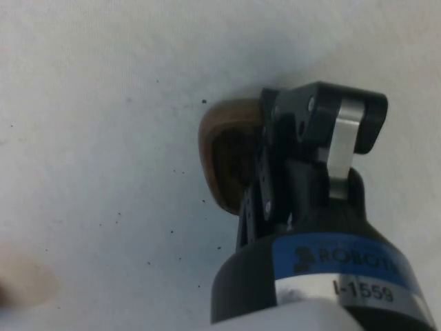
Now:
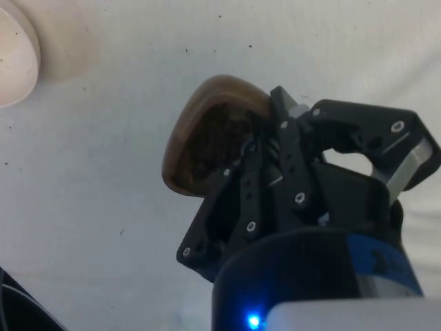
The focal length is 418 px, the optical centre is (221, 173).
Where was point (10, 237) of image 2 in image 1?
out of view
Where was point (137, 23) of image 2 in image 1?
[84, 253]
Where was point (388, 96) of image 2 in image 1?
[417, 261]
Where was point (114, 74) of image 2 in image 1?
[81, 293]
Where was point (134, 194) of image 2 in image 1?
out of view
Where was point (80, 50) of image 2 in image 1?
[38, 282]
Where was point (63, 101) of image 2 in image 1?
[43, 319]
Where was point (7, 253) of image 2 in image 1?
out of view
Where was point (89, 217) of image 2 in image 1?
out of view
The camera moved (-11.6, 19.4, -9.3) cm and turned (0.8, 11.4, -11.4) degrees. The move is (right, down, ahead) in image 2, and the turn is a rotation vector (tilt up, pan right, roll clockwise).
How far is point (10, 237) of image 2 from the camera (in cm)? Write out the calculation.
In image 1: out of view, so can't triangulate
Depth by eye ≈ 64.5 cm
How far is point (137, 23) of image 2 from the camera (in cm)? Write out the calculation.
In image 1: (84, 253)
Lens distortion: small
With the camera's turn undone = (84, 253) rotated by (-0.8, -11.4, 11.4) degrees = (-32, 227)
Disparity in y = 227 - 23 = 204 px
Pixels from centre = 227 - 173 = 54 px
Depth = (focal length × move down - pixels from centre × move ahead) / disparity = (418 × 19.4 - 54 × (-9.3)) / 204 = (8109.2 - (-502.2)) / 204 = 8611.4 / 204 = 42.2 cm
